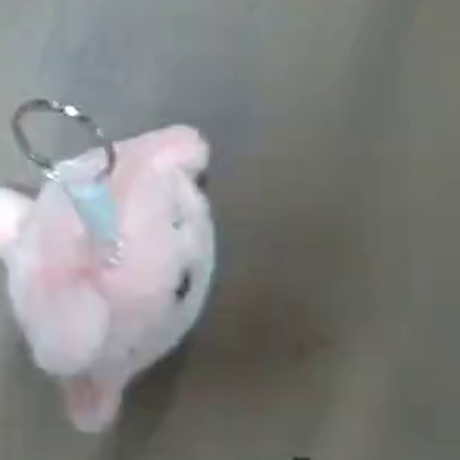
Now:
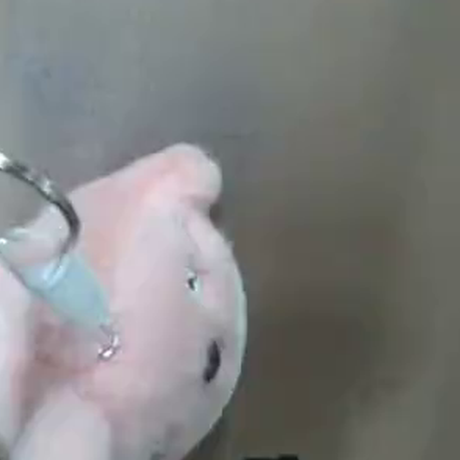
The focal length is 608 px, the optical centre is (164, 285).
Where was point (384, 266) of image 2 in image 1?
[322, 245]
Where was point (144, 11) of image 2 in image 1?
[163, 18]
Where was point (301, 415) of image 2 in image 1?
[243, 354]
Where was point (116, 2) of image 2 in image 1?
[142, 7]
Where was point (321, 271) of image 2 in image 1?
[273, 242]
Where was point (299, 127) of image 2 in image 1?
[271, 126]
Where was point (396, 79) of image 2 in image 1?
[351, 100]
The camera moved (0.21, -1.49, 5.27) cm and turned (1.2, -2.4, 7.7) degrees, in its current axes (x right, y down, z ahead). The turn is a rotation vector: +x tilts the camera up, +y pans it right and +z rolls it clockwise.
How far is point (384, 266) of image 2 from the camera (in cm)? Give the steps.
In image 1: (322, 245)
Lens distortion: small
Without the rotation = (322, 245) rotated by (-1.2, 2.4, -7.7) degrees = (343, 235)
Shift in x = 343 - 384 = -41 px
Pixels from centre = 343 - 164 = 179 px
Depth = (focal length * move right - pixels from centre * move ahead) / shift = (608 * 0.21 - 179 * 5.27) / (-41) = (127.68 - 943.33) / (-41) = -815.65 / (-41) = 19.9 cm
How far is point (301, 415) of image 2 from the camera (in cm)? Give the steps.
In image 1: (243, 354)
Lens distortion: small
Without the rotation = (243, 354) rotated by (-1.2, 2.4, -7.7) degrees = (279, 354)
Shift in y = 354 - 415 = -61 px
Pixels from centre = 354 - 285 = 69 px
Depth = (focal length * move down - pixels from centre * move ahead) / shift = (608 * (-1.49) - 69 * 5.27) / (-61) = (-905.92 - 363.63) / (-61) = -1269.55 / (-61) = 20.8 cm
